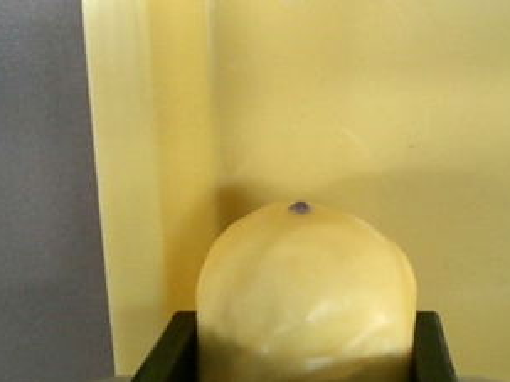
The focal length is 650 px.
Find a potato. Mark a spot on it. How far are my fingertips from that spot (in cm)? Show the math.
Where the fingertips would meet: pixel (305, 374), depth ≈ 16.4 cm
Potato: pixel (303, 308), depth ≈ 12.9 cm
Ahead = object depth − fingertip depth = 12.9 − 16.4 = -3.5 cm
Right of the fingertips ≈ 0.2 cm
Down from the fingertips ≈ -2.6 cm
Straight-line distance = √(ahead² + right² + down²) = √((-3.5)² + 0.2² + (-2.6)²) = 4.4 cm
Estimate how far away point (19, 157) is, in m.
0.186
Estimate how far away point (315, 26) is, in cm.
18.0
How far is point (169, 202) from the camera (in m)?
0.179
